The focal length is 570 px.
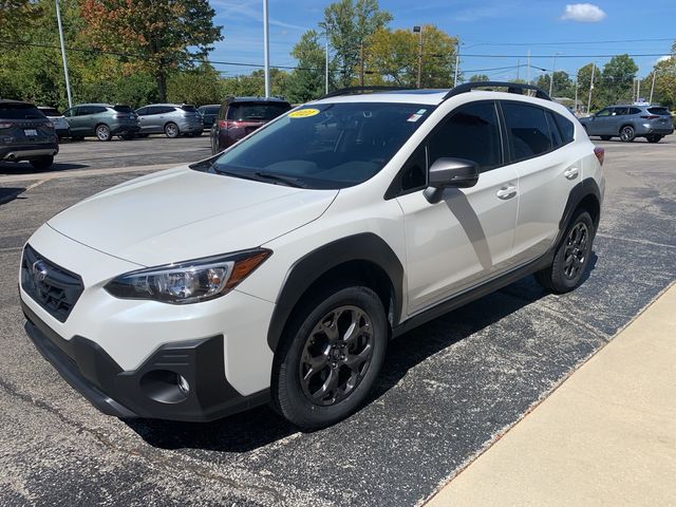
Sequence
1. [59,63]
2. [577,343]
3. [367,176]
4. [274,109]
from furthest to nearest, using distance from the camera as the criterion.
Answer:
[59,63]
[274,109]
[577,343]
[367,176]

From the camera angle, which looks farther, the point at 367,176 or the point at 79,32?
the point at 79,32

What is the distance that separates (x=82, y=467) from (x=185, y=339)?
892 millimetres

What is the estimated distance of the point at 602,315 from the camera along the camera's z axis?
14.8 feet

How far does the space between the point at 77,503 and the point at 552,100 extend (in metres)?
4.62

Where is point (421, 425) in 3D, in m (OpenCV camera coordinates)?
(0.44, 0.90, 2.96)

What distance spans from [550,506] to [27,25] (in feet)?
94.3

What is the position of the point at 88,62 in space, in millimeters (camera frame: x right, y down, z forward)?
(-19246, -14689, 43562)

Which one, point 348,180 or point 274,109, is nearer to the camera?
point 348,180

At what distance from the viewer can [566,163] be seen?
4520mm

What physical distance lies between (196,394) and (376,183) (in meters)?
1.41

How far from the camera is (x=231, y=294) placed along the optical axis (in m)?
2.33

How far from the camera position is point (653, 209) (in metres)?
9.00

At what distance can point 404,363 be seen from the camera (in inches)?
145

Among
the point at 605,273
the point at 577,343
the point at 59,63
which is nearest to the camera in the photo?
the point at 577,343

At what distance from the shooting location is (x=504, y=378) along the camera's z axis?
3473 mm

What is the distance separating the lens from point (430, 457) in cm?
269

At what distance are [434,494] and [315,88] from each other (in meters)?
77.4

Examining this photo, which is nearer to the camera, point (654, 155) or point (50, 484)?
point (50, 484)

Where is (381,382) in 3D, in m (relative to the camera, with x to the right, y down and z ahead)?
(0.26, 0.78, 3.41)

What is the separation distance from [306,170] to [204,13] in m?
39.9

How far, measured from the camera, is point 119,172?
12.7 metres

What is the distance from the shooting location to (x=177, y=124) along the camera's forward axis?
88.6 feet
